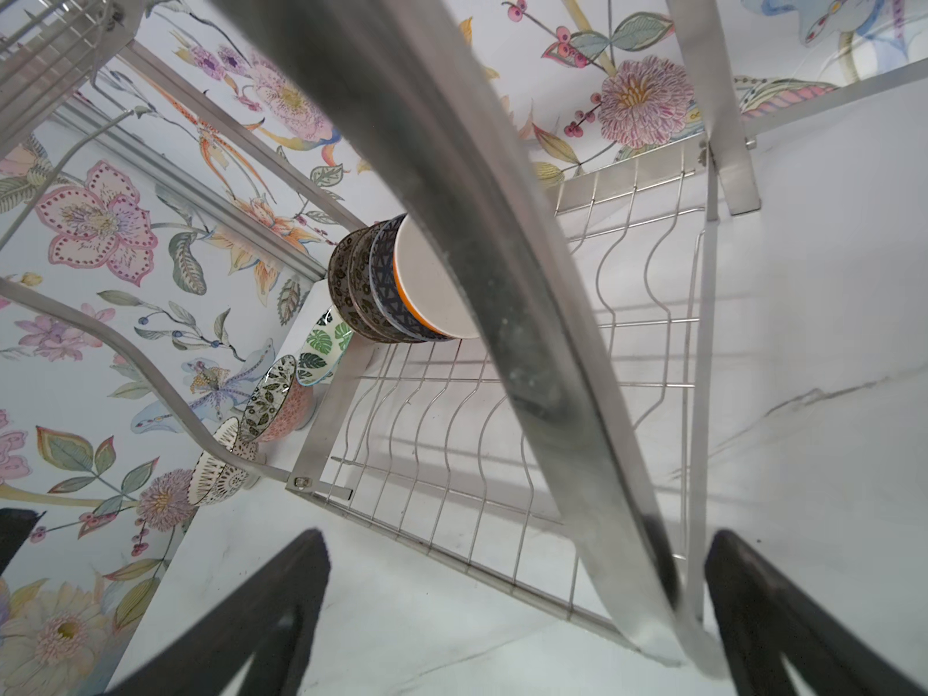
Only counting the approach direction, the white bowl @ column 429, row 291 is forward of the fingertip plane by 22.1 centimetres.
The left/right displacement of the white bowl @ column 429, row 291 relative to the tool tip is 6.9 centimetres left.
